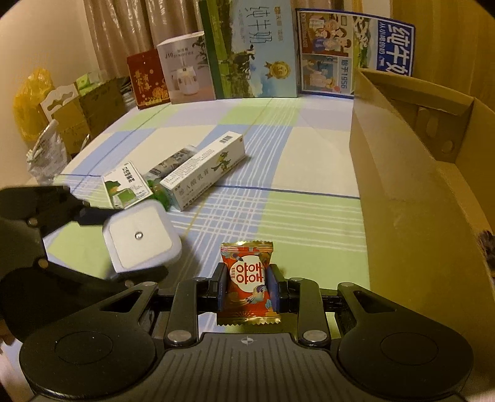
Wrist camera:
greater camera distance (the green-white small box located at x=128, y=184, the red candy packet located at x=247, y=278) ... The green-white small box.
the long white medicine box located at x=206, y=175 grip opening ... 5 cm.
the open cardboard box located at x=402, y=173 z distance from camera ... 12 cm.
